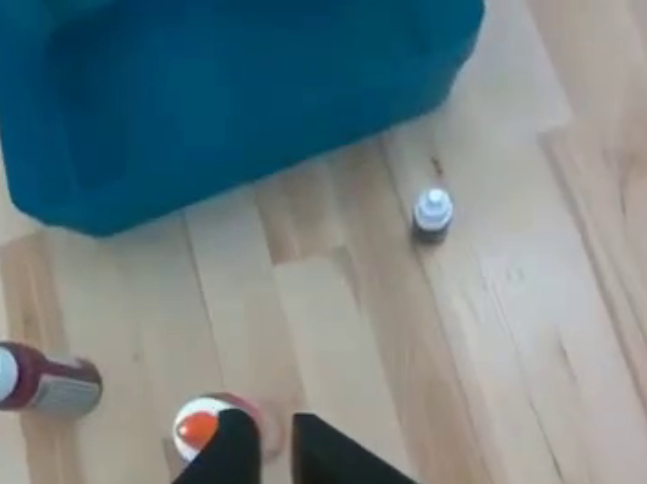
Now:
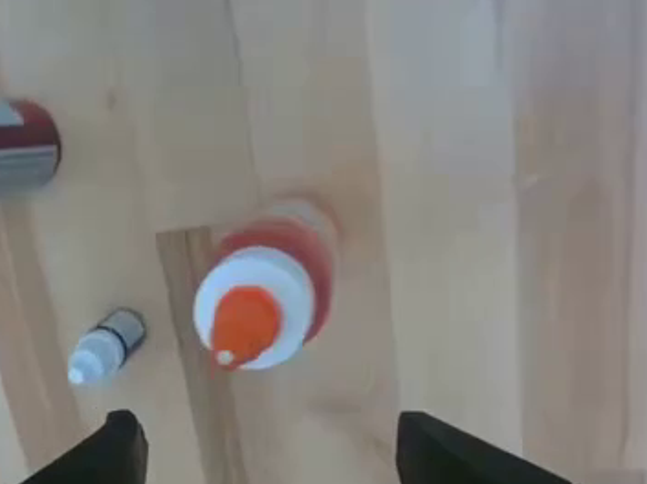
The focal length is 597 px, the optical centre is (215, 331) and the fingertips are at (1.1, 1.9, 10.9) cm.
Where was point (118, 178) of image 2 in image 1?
[139, 405]
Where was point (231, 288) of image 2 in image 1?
[193, 411]
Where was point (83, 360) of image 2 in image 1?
out of view
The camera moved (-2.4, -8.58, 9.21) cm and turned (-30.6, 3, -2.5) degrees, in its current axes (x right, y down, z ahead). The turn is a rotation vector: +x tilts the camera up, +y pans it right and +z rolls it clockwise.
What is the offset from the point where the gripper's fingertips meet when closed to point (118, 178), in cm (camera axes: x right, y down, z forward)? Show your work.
Same point in image 1: (139, 405)
Lens distortion: small
Without the rotation = (139, 405) rotated by (30.6, -3, 2.5) degrees = (102, 66)
Parallax in y = 66 - 178 = -112 px
Pixels from centre = 66 - 331 = -265 px
Depth = (focal length · move down - pixels from centre · move ahead) / parallax = (597 · (-8.58) - (-265) · 9.21) / (-112) = (-5122.26 - (-2440.65)) / (-112) = -2681.61 / (-112) = 23.9 cm
Right of the camera = (x - centre x) · depth / focal length = (118 - 215) · 23.9 / 597 = -3.9 cm
Down from the camera = (y - centre y) · depth / focal length = (178 - 331) · 23.9 / 597 = -6.1 cm
Offset = (right, down, depth) - fingertips = (-3.9, -6.1, 23.9) - (1.1, 1.9, 10.9) = (-5.0, -8.0, 13.0) cm
Between the fingers? no
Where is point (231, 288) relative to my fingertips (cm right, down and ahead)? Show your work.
Same point in image 1: (193, 411)
Lens distortion: small
Without the rotation = (193, 411) rotated by (30.6, -3, 2.5) degrees = (162, 76)
Parallax in y = 76 - 288 = -212 px
Pixels from centre = 76 - 331 = -255 px
Depth = (focal length · move down - pixels from centre · move ahead) / parallax = (597 · (-8.58) - (-255) · 9.21) / (-212) = (-5122.26 - (-2348.55)) / (-212) = -2773.71 / (-212) = 13.1 cm
Right of the camera = (x - centre x) · depth / focal length = (231 - 215) · 13.1 / 597 = 0.4 cm
Down from the camera = (y - centre y) · depth / focal length = (288 - 331) · 13.1 / 597 = -0.9 cm
Offset = (right, down, depth) - fingertips = (0.4, -0.9, 13.1) - (1.1, 1.9, 10.9) = (-0.7, -2.8, 2.2) cm
Between the fingers? no
